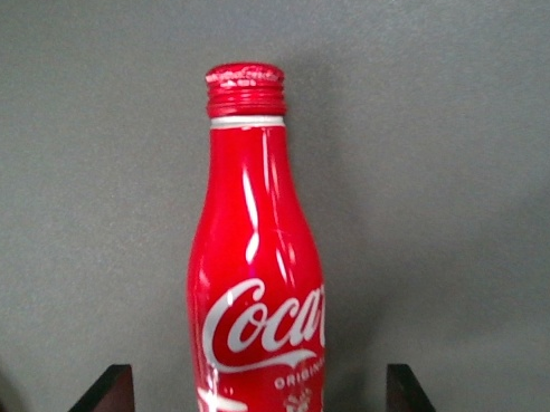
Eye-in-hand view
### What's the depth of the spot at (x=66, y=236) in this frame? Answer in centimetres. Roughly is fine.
around 20 cm

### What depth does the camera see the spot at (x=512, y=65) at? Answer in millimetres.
around 164 mm

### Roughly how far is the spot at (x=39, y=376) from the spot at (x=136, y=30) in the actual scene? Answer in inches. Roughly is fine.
around 7 in

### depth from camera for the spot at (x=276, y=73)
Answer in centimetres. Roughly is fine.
around 15 cm

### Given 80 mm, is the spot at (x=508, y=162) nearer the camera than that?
no

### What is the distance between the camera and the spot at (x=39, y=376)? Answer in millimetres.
around 214 mm

